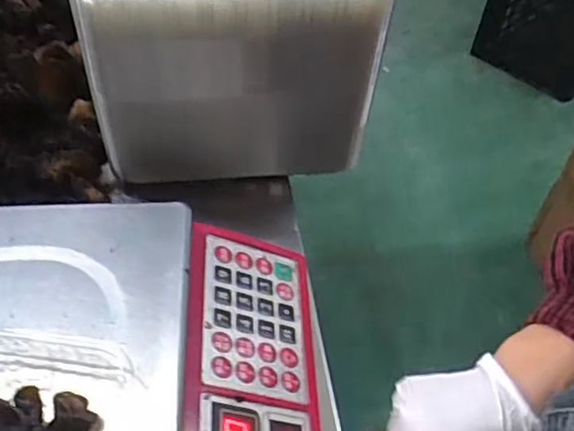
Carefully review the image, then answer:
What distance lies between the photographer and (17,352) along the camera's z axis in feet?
1.165

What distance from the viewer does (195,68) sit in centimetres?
47.5

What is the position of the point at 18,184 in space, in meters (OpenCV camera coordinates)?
(-0.235, -0.027, 0.518)

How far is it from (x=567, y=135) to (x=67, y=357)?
188.4 centimetres

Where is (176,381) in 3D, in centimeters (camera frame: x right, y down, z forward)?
(-6.7, 10.0, 36.0)

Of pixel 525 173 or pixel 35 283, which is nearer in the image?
pixel 35 283

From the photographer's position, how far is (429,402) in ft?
1.302

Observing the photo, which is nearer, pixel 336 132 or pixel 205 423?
pixel 205 423

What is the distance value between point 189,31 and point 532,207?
4.924 feet

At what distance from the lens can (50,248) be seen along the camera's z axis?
0.401 meters

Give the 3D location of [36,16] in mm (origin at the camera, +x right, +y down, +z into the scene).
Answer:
(-290, -230, 687)

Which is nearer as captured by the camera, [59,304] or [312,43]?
[59,304]

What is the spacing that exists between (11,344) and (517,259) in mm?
1388

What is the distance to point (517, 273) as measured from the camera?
1507 mm

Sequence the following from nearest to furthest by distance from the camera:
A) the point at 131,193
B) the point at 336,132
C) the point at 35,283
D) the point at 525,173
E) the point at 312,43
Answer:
the point at 35,283 → the point at 312,43 → the point at 131,193 → the point at 336,132 → the point at 525,173

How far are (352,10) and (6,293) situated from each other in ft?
1.034

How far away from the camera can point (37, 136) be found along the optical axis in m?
0.560

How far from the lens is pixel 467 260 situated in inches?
60.64

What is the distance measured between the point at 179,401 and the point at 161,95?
0.253 metres

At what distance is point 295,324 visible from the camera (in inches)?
17.52

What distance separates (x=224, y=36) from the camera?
18.09 inches

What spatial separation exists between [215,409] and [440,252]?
4.023 feet

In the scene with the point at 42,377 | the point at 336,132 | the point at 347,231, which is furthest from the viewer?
the point at 347,231
